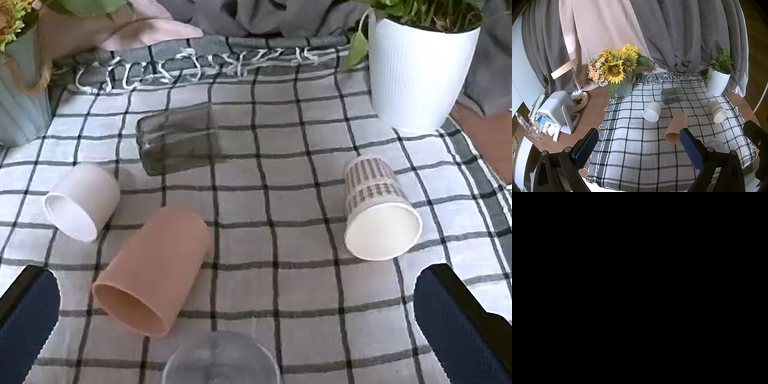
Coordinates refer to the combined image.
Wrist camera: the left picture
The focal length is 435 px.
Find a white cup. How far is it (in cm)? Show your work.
Location: (82, 202)
Edge pixels: (58, 183), (111, 218)
Size in the image = √((111 − 58)² + (218 − 183)²) = 64 px
Physical size ≈ 6.5 cm
Depth = focal length × physical size / size in the image = 435 × 6.5 / 64 = 44.2 cm
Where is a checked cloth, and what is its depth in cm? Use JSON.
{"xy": [300, 364], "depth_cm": 32.4}
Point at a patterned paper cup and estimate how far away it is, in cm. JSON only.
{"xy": [379, 207], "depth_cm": 36.3}
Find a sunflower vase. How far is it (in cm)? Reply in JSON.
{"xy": [12, 90], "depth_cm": 51.2}
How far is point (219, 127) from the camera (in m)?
0.570
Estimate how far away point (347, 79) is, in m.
0.631
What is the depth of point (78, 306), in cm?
37.9
